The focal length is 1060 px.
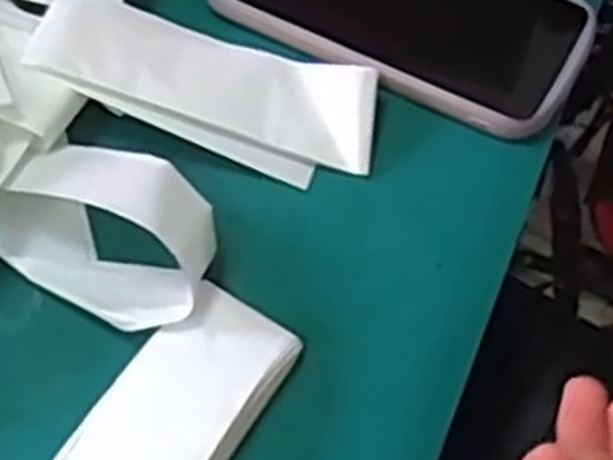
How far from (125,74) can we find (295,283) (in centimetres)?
11.5

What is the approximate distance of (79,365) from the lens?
1.345ft

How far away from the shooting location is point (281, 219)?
0.44m

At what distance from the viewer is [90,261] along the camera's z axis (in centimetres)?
43.1

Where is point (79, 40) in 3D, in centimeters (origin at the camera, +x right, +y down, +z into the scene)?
(-9.7, -8.1, 45.1)

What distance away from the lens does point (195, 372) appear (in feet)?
1.28

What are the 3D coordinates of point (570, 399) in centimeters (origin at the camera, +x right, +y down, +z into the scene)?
(8.2, 5.3, 33.6)

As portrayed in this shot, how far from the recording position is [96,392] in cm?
40.3

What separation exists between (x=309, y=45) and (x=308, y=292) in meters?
0.12

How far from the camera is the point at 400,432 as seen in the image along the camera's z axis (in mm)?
391

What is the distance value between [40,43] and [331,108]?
0.416ft

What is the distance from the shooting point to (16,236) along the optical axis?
0.43 m

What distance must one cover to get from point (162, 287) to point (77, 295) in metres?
0.03

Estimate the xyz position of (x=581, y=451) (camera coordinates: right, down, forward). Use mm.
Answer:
(85, 69, 333)

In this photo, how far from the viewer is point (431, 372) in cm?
40.6

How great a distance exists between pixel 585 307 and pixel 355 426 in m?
0.89

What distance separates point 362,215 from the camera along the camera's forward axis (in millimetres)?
446

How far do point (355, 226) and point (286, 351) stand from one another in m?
0.07
